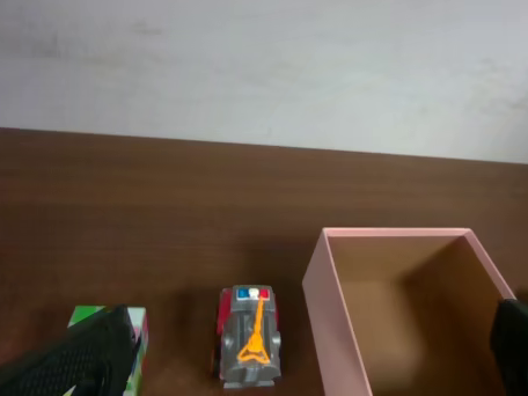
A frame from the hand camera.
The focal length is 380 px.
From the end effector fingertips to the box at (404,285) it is 417 mm.
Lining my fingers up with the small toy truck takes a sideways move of 58 mm to the left.
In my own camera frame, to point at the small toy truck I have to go down.
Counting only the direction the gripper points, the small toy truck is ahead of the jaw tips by 158 mm.
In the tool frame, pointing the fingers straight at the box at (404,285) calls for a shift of 112 mm to the right and 254 mm down.
